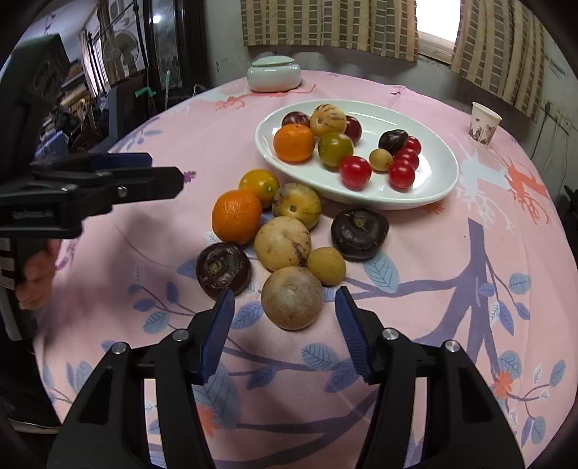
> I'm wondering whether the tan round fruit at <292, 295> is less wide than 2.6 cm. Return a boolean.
false
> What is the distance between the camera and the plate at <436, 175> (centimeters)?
Somewhere near 21.7 cm.
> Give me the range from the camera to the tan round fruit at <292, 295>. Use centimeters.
Approximately 12.5 cm.
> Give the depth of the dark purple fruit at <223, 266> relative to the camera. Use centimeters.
15.3 cm, roughly.
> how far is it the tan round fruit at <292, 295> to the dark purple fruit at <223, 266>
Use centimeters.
About 5.7 cm, straight-line.
